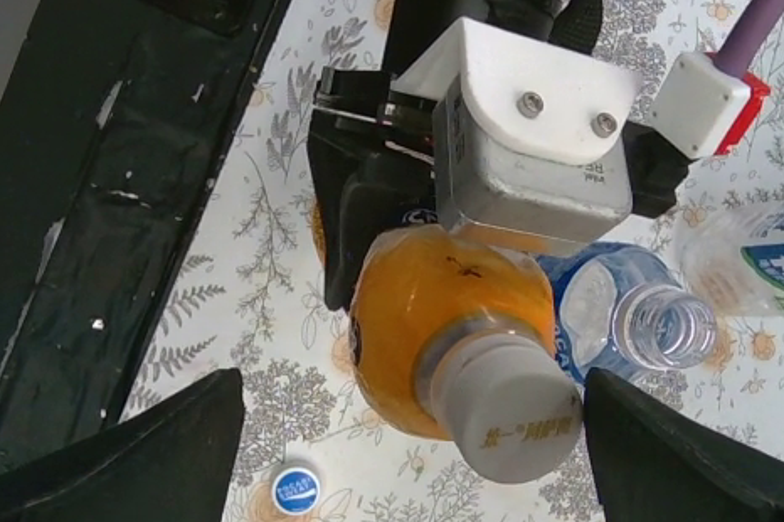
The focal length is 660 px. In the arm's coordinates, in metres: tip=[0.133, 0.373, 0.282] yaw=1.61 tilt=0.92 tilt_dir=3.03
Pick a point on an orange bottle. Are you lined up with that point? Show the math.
Orange bottle: at (453, 317)
Going straight down, the gripper lands at: (396, 377)
Gap right in the picture ~ 0.014 m
Gap up in the picture ~ 0.015 m
Picture right, in the arm's axes = (cos(yaw), sin(yaw)) = (cos(1.61), sin(1.61)) = (-0.039, 0.999)
Picture up, in the arm's axes = (-sin(yaw), cos(yaw)) = (-0.999, -0.039)
Move = gap right * picture right + gap up * picture up = 0.014 * (-0.039, 0.999) + 0.015 * (-0.999, -0.039) = (-0.016, 0.013) m
Goal = tip + move = (0.133, 0.373) + (-0.016, 0.013) = (0.117, 0.386) m
Distance to move = sqrt((-0.016)**2 + 0.013**2) = 0.021 m
Lined up (within 0.02 m)? 0.021 >= 0.02, so no
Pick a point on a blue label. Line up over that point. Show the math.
Blue label: at (295, 494)
Going straight down, the gripper lands at: (396, 377)
Gap right in the picture ~ -0.020 m
Gap up in the picture ~ -0.087 m
Picture right, in the arm's axes = (cos(yaw), sin(yaw)) = (cos(1.61), sin(1.61)) = (-0.039, 0.999)
Picture up, in the arm's axes = (-sin(yaw), cos(yaw)) = (-0.999, -0.039)
Move = gap right * picture right + gap up * picture up = -0.020 * (-0.039, 0.999) + (-0.087) * (-0.999, -0.039) = (0.088, -0.017) m
Goal = tip + move = (0.133, 0.373) + (0.088, -0.017) = (0.221, 0.356) m
Distance to move = sqrt(0.088**2 + (-0.017)**2) = 0.090 m
Already lined up (within 0.02 m)? 0.090 >= 0.02, so no
